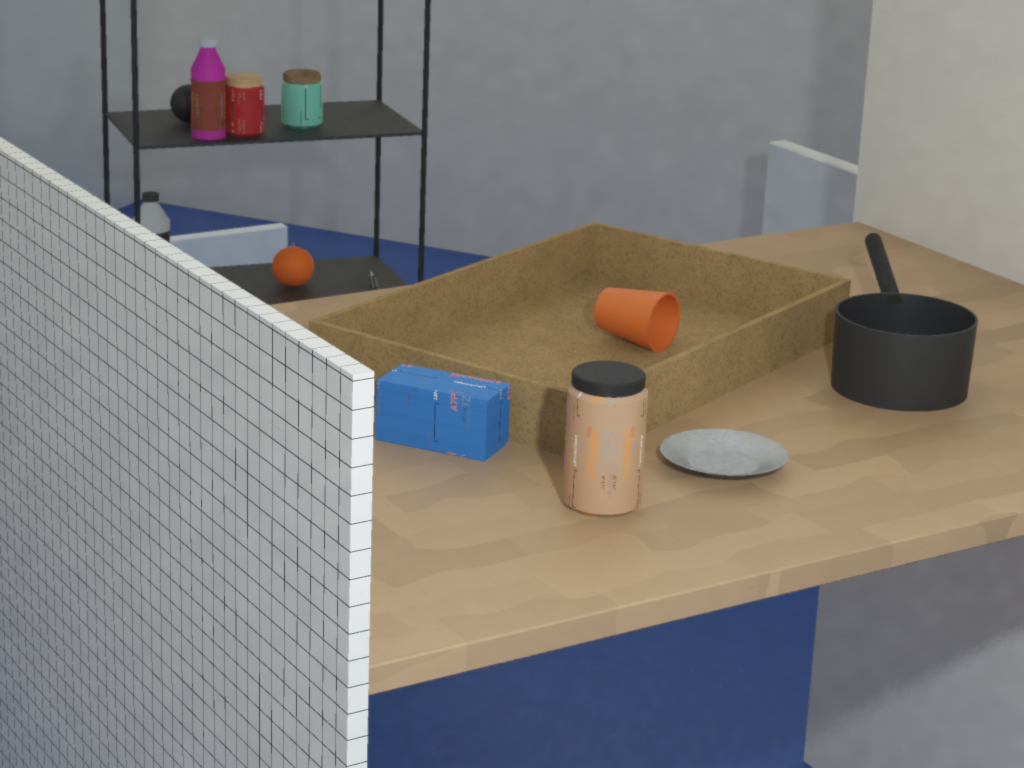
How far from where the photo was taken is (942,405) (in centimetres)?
267.9

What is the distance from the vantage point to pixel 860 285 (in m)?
3.150

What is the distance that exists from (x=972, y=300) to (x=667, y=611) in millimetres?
1106

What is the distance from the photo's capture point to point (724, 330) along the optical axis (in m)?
2.926

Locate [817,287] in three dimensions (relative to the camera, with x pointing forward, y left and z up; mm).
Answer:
(2934, -396, 125)

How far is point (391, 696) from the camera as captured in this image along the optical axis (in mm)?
3957

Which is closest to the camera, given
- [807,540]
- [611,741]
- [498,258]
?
[807,540]

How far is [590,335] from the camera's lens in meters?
2.886

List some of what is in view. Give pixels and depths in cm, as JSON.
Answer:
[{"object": "pot", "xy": [901, 358], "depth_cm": 264.9}, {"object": "jar", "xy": [605, 438], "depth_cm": 229.8}]

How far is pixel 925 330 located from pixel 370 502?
1.088 m

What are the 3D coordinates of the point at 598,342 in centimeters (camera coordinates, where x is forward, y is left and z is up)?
(286.1, -10.9, 5.2)

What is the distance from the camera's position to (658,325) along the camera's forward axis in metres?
2.864

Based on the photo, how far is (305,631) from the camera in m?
2.037

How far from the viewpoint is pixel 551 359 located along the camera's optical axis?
2.791 m

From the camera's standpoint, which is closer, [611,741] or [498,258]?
[498,258]

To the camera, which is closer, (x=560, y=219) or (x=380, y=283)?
(x=380, y=283)

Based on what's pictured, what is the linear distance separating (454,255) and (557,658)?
2.586 metres

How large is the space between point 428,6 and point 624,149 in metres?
2.383
